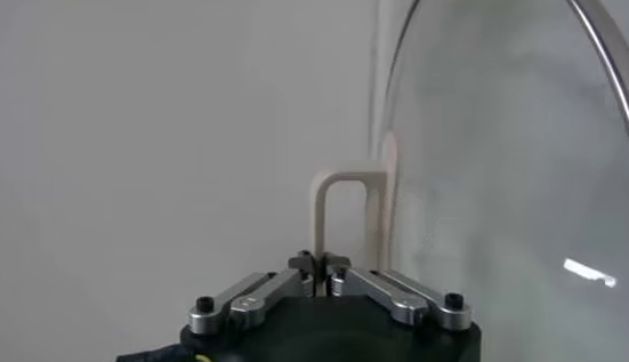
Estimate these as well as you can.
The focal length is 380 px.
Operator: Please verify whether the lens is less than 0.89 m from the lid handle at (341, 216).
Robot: Yes
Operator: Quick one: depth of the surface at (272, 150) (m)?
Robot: Approximately 0.626 m
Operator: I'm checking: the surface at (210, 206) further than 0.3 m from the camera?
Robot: Yes
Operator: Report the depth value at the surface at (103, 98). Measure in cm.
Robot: Approximately 58.8 cm
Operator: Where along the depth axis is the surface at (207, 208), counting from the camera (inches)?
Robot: Approximately 25.3 in
